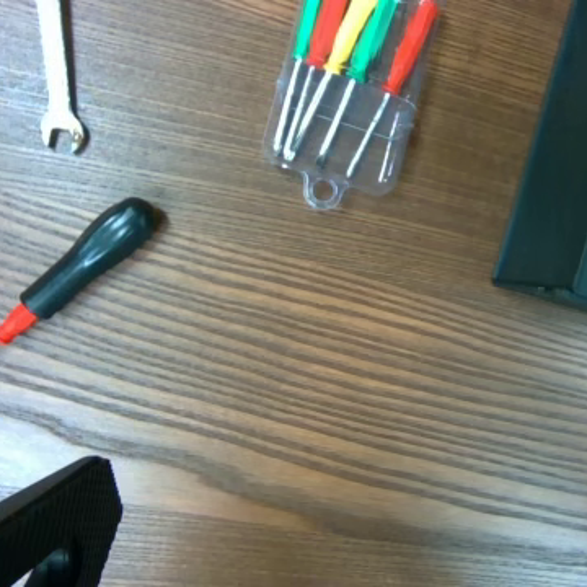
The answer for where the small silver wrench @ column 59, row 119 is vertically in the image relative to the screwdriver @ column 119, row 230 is up.
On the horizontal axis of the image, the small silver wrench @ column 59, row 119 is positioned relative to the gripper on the left.
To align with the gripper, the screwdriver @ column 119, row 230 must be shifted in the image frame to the right.
